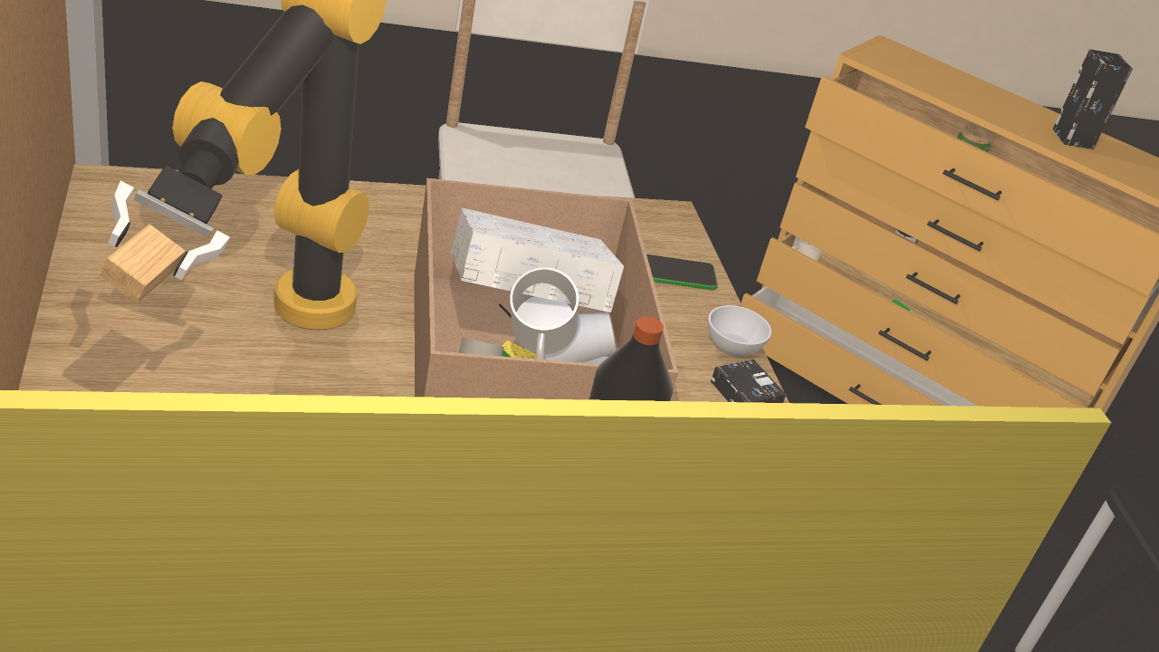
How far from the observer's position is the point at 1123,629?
2.637m

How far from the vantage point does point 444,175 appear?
2722mm

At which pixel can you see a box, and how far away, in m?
[531,248], 1.587 m

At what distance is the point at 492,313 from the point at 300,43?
1.699 feet

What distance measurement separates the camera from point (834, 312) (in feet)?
10.027

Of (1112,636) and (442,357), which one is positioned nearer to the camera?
(442,357)

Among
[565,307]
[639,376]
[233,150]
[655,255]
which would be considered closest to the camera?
[639,376]

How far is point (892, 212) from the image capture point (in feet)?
9.479

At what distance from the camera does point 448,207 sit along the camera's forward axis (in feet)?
5.839

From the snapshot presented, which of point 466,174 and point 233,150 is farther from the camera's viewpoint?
point 466,174

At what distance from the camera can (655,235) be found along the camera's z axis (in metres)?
2.073

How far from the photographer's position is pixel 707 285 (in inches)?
77.39

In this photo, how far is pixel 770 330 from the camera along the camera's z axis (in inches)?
72.28

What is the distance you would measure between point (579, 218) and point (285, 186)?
0.432m

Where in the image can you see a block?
(142,263)

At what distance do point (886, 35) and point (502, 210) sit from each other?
10.735 ft

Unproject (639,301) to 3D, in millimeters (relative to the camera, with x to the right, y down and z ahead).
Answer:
(82, -34, 1692)

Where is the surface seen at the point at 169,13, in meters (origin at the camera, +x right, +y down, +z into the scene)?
(-1.375, -1.050, 4.146)

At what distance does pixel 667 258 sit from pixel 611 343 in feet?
1.345
